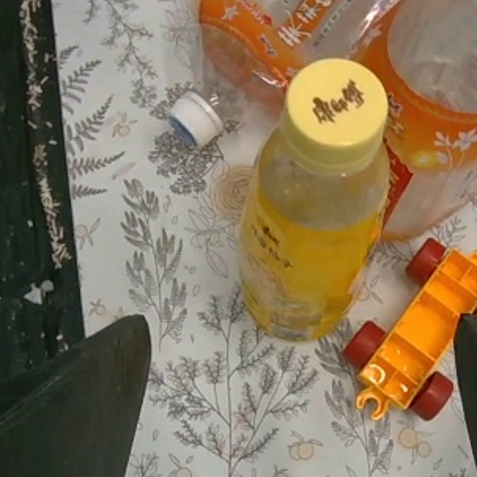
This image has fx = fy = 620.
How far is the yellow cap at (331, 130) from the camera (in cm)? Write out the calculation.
True size ≈ 3.3 cm
Opposite edges: (323, 171), (345, 60)
Size in pixels = sqrt((345 - 323)^2 + (171 - 60)^2) = 113 px
Depth = focal length * true size / size in pixels = 620 * 3.3 / 113 = 18.1 cm
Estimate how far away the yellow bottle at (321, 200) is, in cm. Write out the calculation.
True size ≈ 4.7 cm
Opposite edges: (252, 183), (382, 216)
Size in pixels = sqrt((382 - 252)^2 + (216 - 183)^2) = 134 px
Depth = focal length * true size / size in pixels = 620 * 4.7 / 134 = 21.7 cm
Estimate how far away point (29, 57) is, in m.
0.429
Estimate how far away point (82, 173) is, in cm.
39.4
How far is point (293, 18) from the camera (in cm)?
39.1
